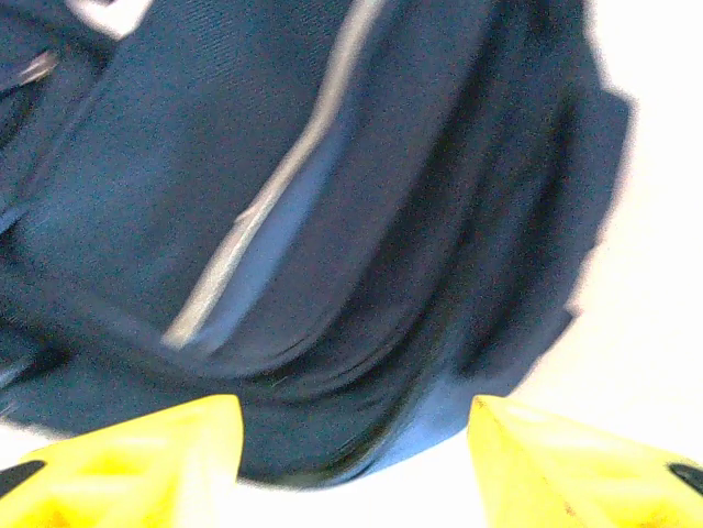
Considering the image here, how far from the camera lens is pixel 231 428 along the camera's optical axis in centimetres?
8.9

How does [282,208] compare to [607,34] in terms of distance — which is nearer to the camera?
[282,208]

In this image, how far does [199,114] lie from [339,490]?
0.22 metres

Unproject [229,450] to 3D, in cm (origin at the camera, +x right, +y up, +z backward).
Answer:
(-2.4, -3.8, -8.7)

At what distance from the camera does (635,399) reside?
211 millimetres

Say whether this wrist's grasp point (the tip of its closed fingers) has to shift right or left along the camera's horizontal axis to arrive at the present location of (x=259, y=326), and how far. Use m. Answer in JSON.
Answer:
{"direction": "left", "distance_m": 0.040}

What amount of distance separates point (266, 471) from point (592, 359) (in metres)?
0.17

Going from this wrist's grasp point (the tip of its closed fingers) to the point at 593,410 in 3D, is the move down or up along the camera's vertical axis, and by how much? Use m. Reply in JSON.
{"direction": "down", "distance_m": 0.041}

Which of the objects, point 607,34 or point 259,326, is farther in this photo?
point 607,34

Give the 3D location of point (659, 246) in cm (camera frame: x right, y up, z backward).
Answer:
(15.8, 0.8, -21.6)

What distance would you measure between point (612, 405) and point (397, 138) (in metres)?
0.17

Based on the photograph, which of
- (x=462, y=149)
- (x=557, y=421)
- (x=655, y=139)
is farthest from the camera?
(x=655, y=139)

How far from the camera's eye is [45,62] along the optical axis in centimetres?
26.3

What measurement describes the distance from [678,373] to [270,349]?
0.20 meters

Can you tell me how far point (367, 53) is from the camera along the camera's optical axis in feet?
0.63

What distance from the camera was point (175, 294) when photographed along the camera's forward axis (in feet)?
0.66

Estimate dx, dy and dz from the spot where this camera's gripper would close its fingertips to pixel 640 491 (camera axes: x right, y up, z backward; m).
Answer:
(0.038, 0.003, 0.036)

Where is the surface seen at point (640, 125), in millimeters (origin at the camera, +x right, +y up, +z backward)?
(155, 72, -225)

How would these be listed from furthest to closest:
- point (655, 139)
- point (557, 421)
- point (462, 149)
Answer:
point (655, 139) > point (462, 149) > point (557, 421)

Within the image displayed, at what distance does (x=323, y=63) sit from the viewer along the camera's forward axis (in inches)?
7.83

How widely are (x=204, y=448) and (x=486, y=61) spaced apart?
18.6 cm

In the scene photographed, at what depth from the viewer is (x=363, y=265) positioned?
181mm

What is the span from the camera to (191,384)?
0.20 metres

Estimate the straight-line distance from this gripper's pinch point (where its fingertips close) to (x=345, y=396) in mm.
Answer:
95

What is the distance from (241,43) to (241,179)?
0.232ft

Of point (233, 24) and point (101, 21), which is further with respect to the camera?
point (101, 21)

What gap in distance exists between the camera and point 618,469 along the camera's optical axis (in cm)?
6.6
